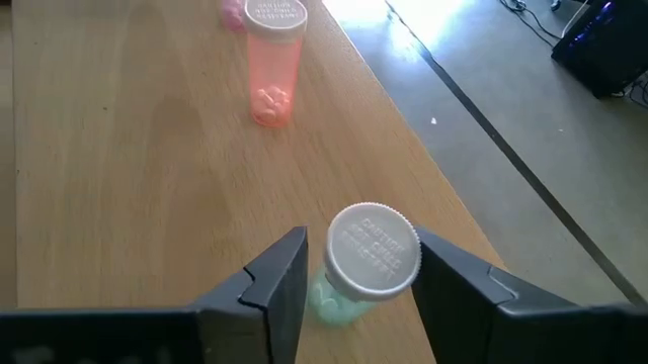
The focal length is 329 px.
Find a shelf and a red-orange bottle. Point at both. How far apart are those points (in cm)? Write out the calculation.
Shelf: pixel (120, 152), depth: about 15.7 cm
Red-orange bottle: pixel (273, 62), depth: about 14.7 cm
Difference in the image plane: about 8.5 cm
Depth difference = 15.7 - 14.7 = 1.0 cm
Total distance = sqrt(difference in the image plane^2 + depth difference^2) = sqrt(8.5^2 + 1.0^2) = 8.6 cm
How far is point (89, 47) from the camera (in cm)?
18.8
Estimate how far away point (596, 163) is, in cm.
172.9
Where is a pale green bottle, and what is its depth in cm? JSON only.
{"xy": [361, 265], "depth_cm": 8.2}
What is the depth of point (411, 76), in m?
1.807
